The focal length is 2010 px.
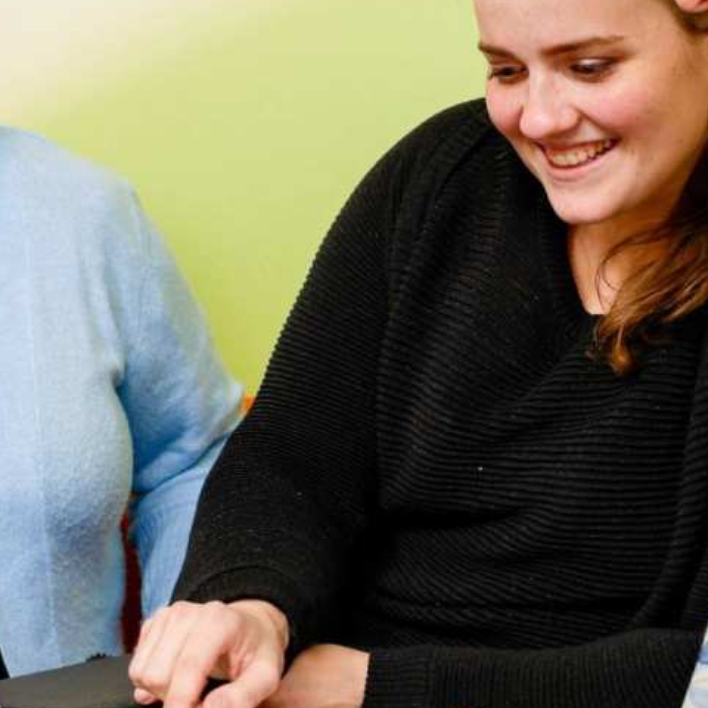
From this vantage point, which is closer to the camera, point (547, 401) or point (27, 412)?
point (547, 401)

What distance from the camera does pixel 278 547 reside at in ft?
5.30

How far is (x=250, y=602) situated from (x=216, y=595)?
0.04 metres

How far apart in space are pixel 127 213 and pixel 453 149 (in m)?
0.57

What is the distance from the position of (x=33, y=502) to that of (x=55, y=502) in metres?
0.02

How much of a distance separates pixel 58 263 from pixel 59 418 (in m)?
0.17

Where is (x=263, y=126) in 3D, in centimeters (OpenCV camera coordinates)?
(-11, -28, 243)

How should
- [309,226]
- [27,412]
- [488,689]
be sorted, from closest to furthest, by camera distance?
[488,689] < [27,412] < [309,226]

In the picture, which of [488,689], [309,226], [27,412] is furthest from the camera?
[309,226]

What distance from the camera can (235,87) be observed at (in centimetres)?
244

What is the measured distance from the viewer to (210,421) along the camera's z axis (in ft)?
7.23

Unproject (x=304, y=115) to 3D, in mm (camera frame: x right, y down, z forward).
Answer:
(-60, -287, 2410)

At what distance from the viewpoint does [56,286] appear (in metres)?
2.10

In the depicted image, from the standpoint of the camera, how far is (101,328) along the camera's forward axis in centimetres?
212

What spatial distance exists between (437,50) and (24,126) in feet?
1.83

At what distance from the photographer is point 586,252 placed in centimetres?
166

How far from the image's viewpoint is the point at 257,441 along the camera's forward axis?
1.70 meters

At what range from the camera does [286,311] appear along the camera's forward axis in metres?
2.47

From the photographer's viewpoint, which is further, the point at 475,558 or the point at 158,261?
the point at 158,261

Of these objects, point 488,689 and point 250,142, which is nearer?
point 488,689

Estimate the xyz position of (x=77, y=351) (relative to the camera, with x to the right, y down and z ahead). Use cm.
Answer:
(-29, 0, 209)

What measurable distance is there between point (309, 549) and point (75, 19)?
1092mm

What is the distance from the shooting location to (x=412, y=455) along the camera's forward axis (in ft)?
5.37
